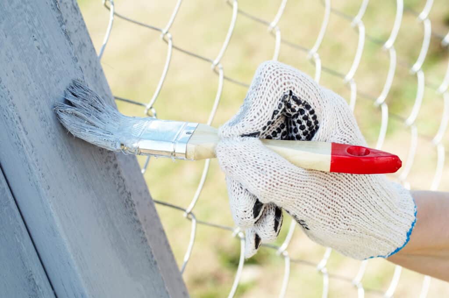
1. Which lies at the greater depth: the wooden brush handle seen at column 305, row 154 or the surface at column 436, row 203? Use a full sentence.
Of the wooden brush handle seen at column 305, row 154 and the surface at column 436, row 203, the more distant from the viewpoint is the surface at column 436, row 203.
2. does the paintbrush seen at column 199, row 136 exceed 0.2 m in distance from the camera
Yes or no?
Yes
